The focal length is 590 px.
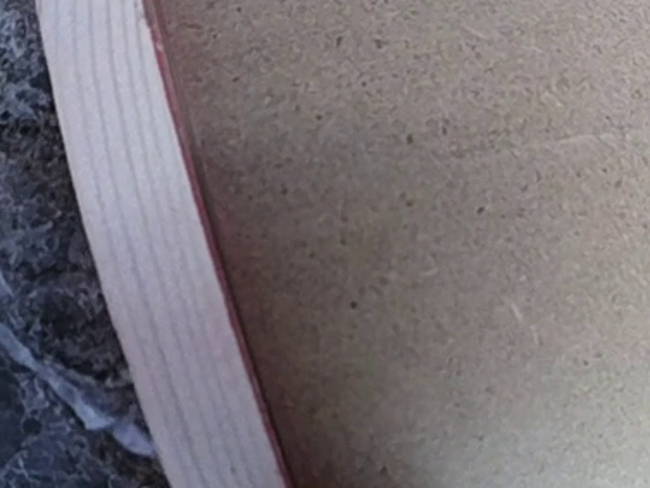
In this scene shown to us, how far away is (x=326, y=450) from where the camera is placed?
0.094m

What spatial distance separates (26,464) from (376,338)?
0.067m

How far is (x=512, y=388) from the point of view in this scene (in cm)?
9.6

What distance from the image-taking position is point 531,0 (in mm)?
99

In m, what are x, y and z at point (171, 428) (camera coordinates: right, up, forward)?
(-0.023, -0.027, 0.082)

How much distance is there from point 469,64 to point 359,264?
40mm

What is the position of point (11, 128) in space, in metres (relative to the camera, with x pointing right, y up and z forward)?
(-0.054, 0.021, 0.092)

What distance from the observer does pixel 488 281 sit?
0.317ft

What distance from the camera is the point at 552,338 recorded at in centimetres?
9.7

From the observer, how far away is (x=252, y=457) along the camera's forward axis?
82 mm

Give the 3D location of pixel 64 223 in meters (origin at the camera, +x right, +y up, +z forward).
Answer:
(-0.044, 0.004, 0.093)

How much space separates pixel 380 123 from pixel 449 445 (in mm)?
56

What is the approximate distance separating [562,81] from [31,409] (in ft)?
0.364

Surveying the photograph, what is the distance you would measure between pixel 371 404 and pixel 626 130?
0.225 feet

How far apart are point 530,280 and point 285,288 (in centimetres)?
4.2

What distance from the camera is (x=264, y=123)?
9.5 cm

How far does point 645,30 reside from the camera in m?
0.101

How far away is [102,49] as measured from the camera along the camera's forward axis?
0.276 feet
